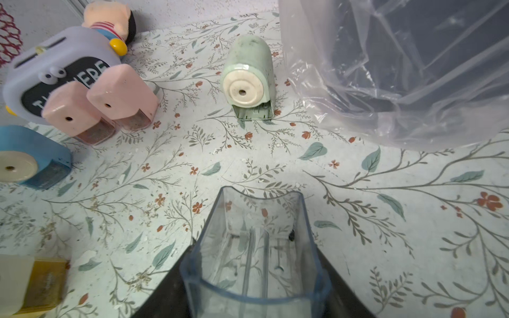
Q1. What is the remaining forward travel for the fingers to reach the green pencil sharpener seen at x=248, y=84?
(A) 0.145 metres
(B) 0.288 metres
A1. A

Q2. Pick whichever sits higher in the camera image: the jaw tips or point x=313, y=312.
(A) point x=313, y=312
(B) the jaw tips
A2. B

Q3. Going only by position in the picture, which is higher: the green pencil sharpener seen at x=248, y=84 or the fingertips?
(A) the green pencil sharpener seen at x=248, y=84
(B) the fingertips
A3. A

